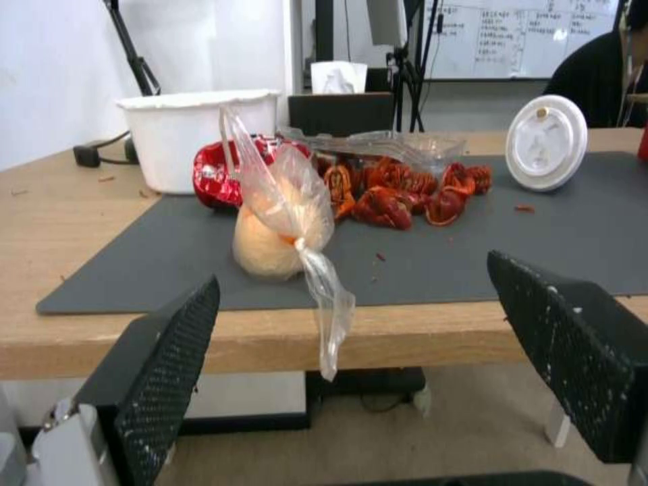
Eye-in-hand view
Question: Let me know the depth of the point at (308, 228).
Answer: approx. 25.5 centimeters

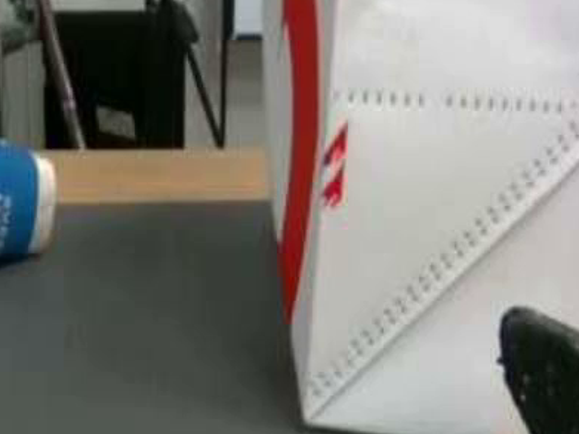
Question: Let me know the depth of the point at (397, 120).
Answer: approx. 26.3 centimeters

